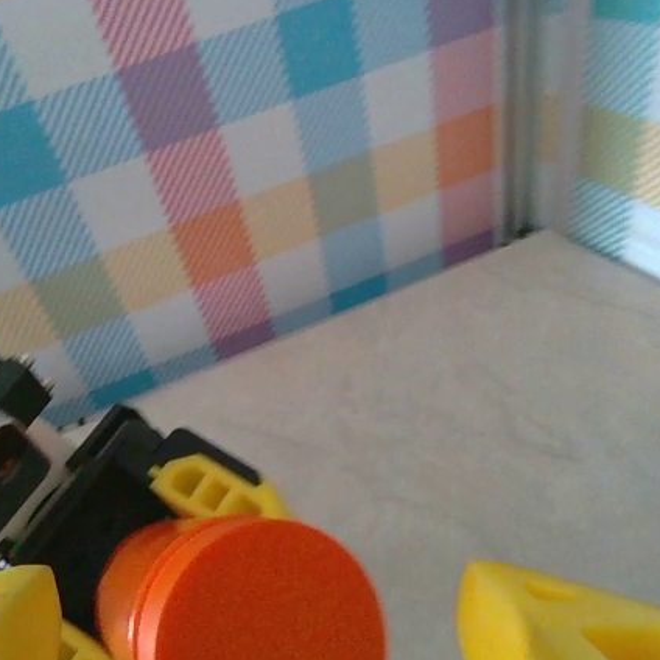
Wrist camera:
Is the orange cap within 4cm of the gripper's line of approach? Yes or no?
Yes
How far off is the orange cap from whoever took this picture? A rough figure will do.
12cm
